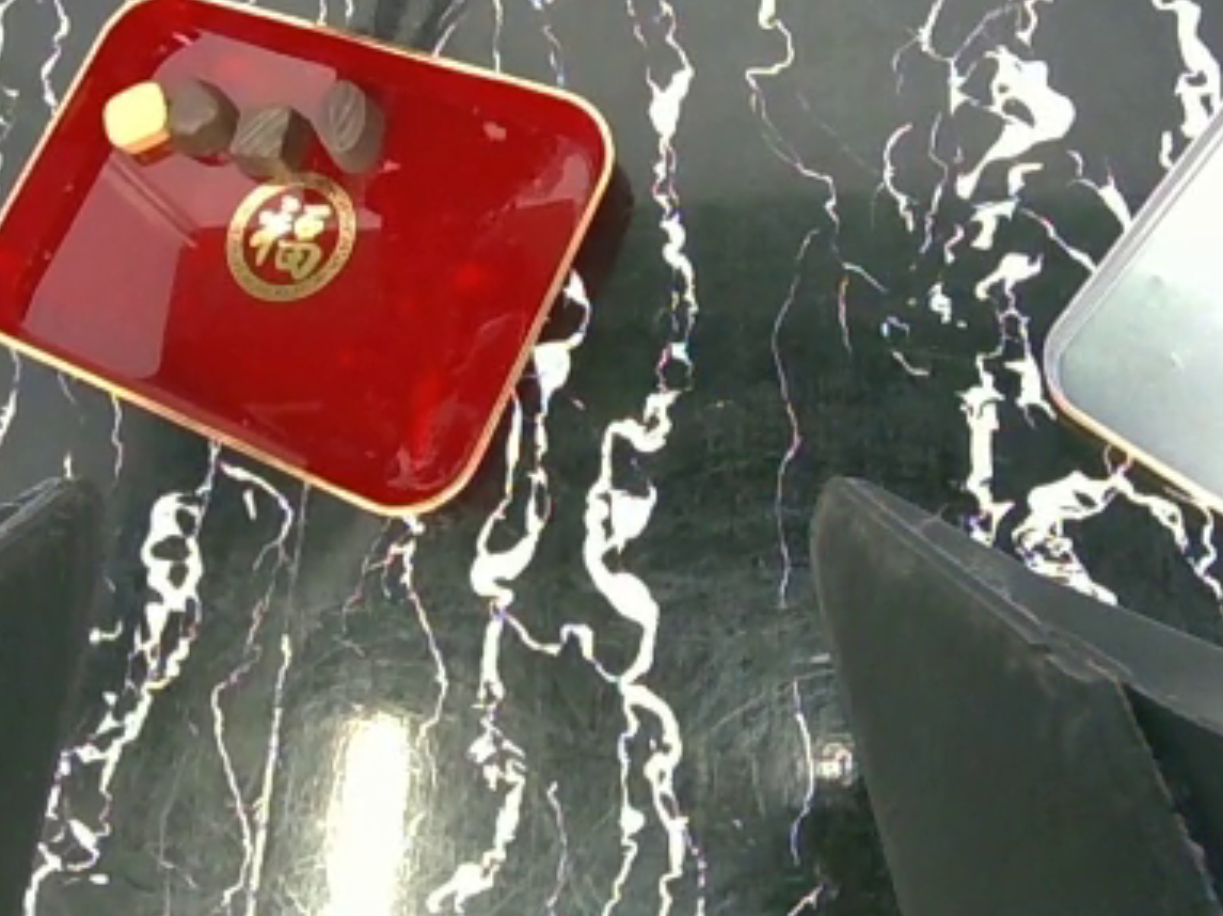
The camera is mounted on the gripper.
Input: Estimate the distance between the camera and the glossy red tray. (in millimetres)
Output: 480 millimetres.
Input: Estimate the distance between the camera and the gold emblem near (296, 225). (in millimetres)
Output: 499 millimetres.
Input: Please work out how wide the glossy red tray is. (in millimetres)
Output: 165 millimetres.
